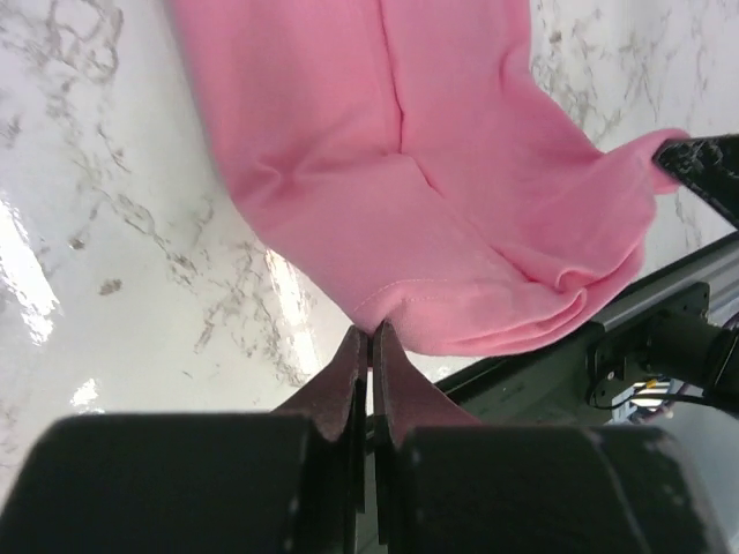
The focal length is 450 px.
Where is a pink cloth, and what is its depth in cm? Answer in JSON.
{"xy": [394, 150], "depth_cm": 27.8}
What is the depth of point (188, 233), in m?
0.236
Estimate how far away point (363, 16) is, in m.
0.254
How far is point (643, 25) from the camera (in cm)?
37.6
